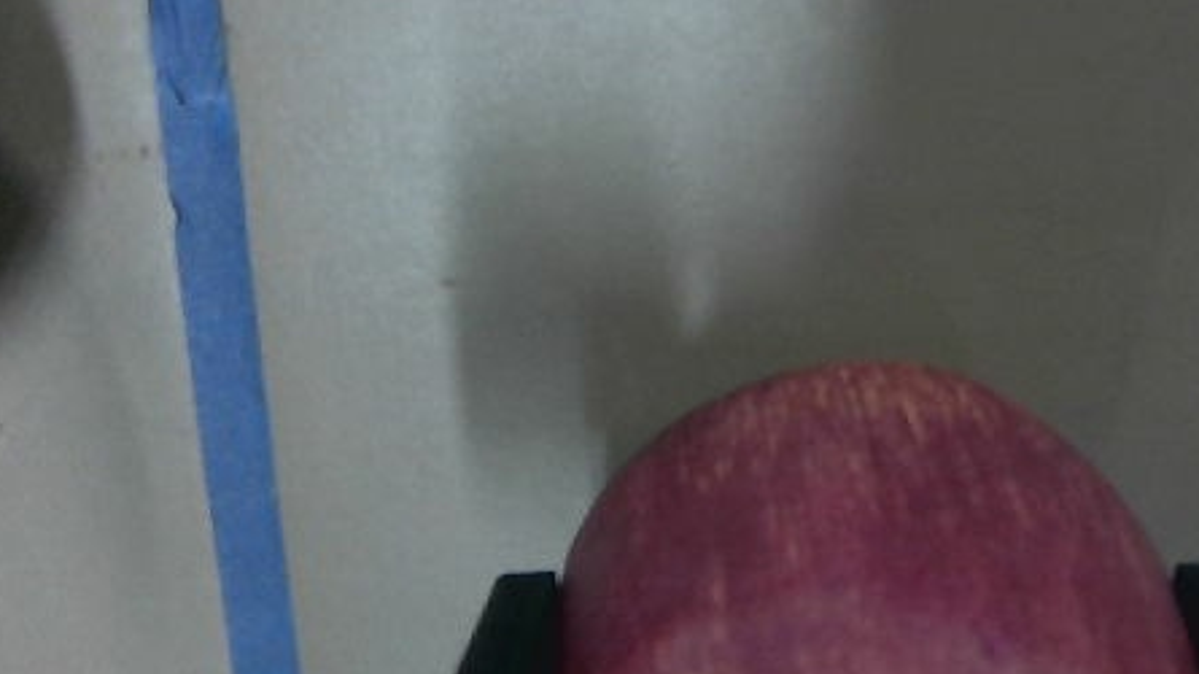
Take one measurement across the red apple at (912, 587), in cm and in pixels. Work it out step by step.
Actual span: about 6.5 cm
Endpoints: (564, 587), (1168, 587)
Span in the image = 1168 - 564 = 604 px
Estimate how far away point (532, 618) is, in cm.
13.8
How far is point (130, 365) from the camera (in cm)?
17.3
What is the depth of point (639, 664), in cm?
12.1
